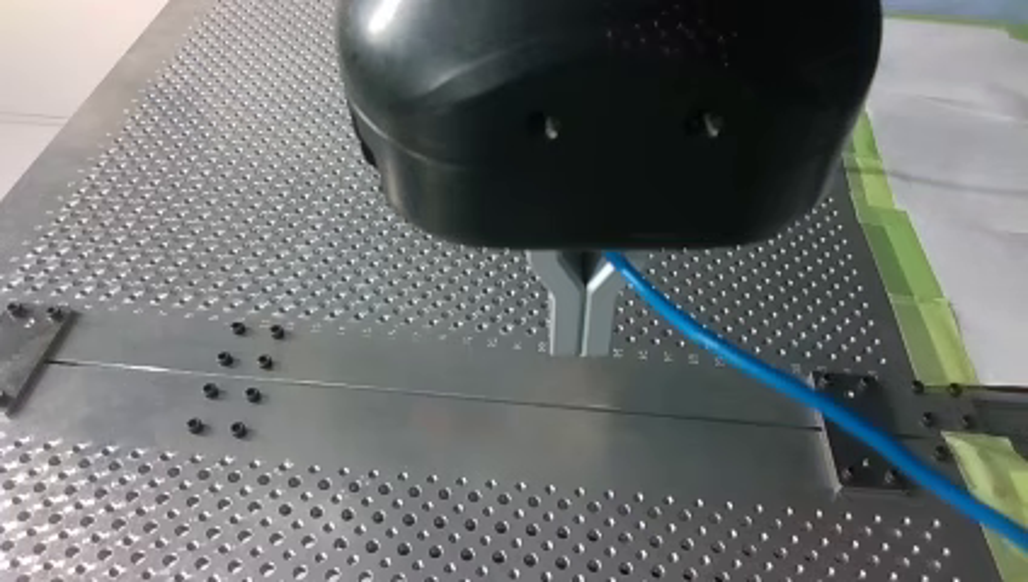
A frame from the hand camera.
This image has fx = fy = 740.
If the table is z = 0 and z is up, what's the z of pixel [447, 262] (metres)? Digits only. 0.000
